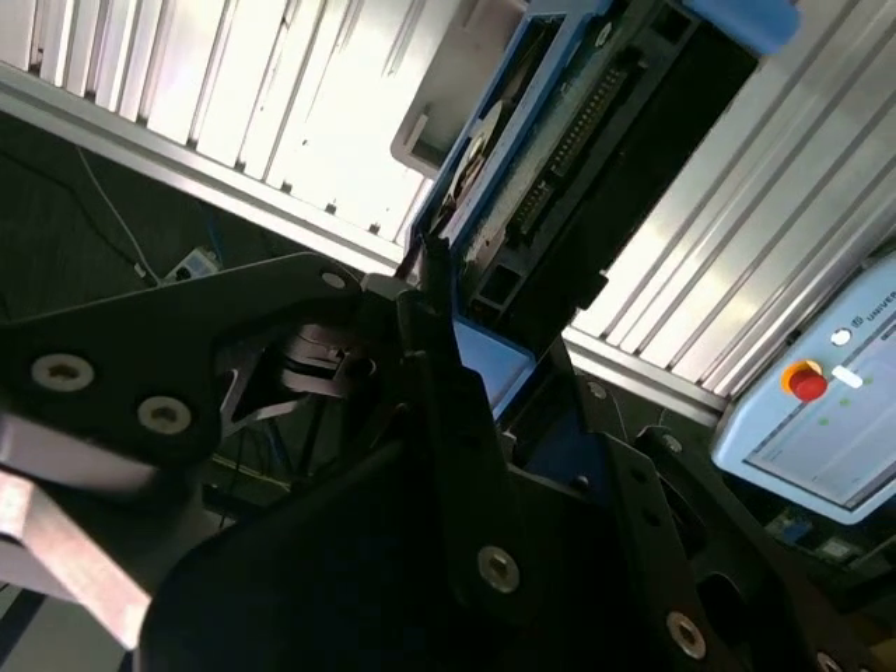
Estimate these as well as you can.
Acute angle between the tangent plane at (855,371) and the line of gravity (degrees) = 84°
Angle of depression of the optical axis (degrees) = 60°
